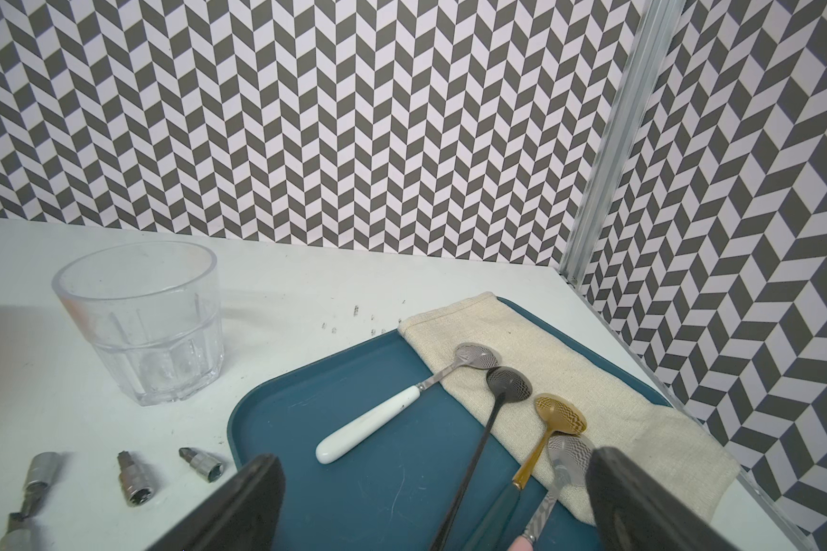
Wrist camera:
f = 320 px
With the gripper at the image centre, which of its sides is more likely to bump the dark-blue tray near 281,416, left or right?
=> left
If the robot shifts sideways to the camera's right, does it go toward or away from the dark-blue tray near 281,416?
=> away from
